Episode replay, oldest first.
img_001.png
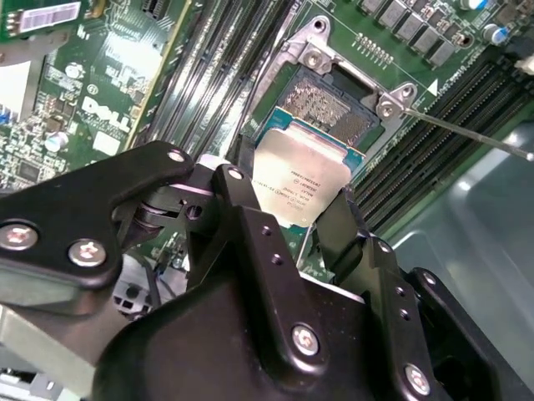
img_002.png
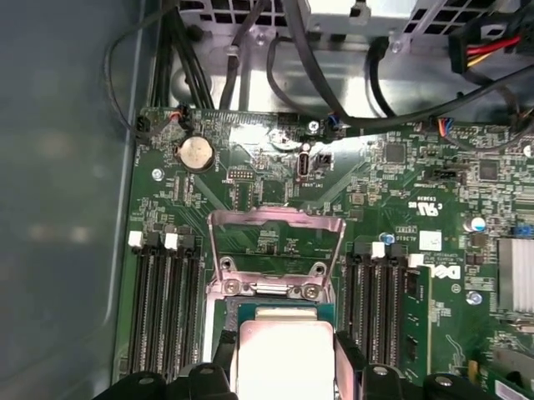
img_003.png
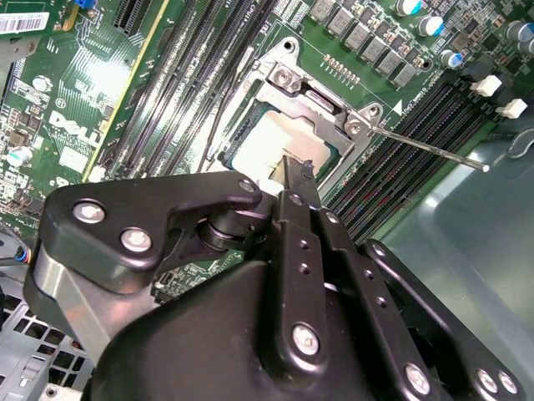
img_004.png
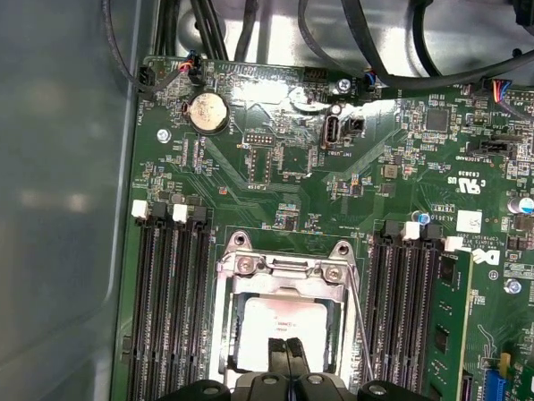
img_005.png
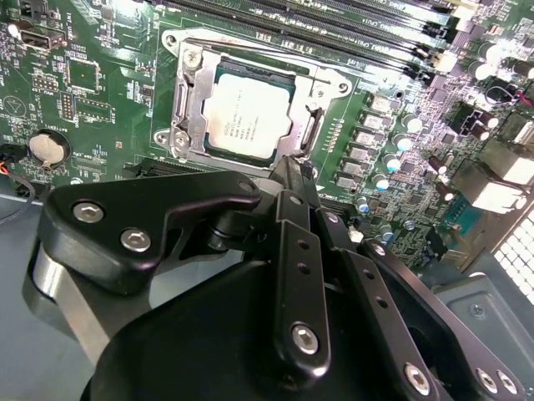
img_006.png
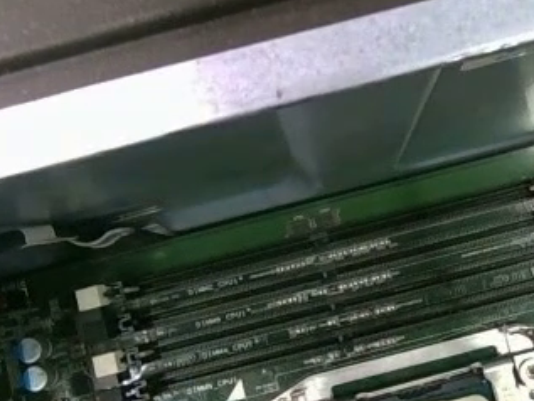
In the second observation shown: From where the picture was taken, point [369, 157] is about twenty centimetres away.
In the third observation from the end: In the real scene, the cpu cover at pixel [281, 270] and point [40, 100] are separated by thirteen centimetres, point to point.
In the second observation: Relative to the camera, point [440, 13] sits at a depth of twenty centimetres.
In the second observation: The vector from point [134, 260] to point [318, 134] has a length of fourteen centimetres.
